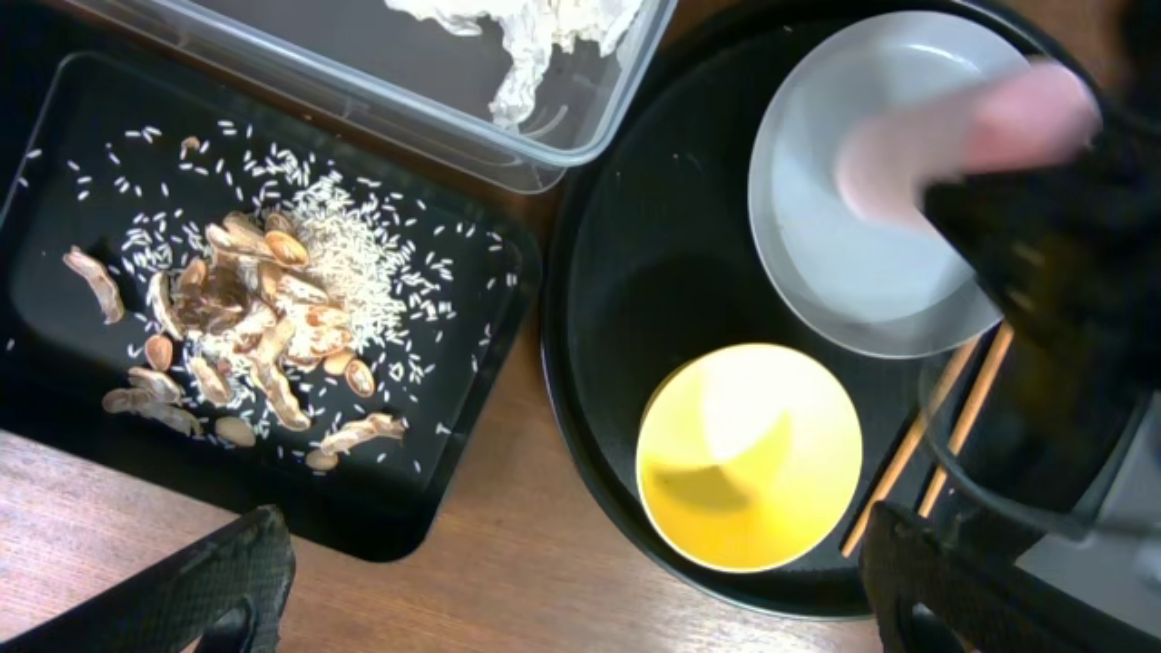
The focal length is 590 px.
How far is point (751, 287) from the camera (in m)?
0.340
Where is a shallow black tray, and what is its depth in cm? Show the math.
Pixel: (111, 89)
Edges: (132, 473), (283, 115)
Apparent size = √((283 − 132)² + (473 − 115)²) = 389 px
Real size ≈ 19.4 cm
Depth = focal length × real size ÷ apparent size = 590 × 19.4 ÷ 389 = 29.4 cm
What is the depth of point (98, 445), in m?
0.291
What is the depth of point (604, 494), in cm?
33.3
